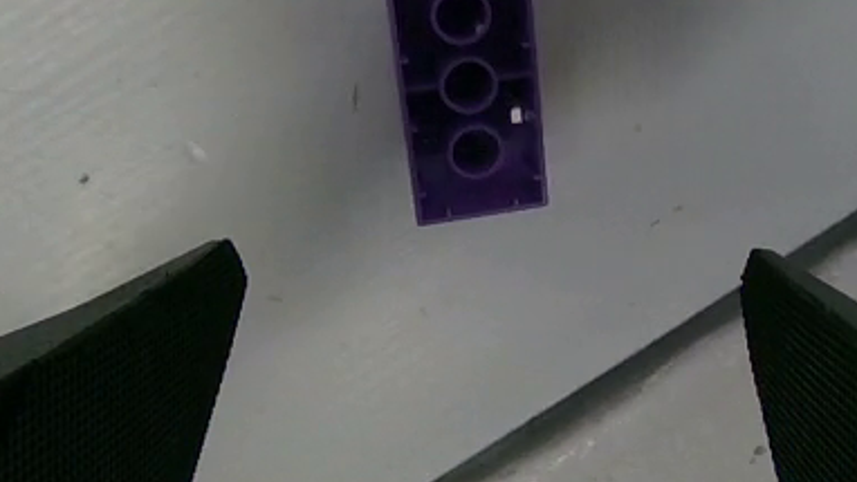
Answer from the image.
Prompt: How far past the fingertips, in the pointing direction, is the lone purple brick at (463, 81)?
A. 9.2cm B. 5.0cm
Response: B. 5.0cm

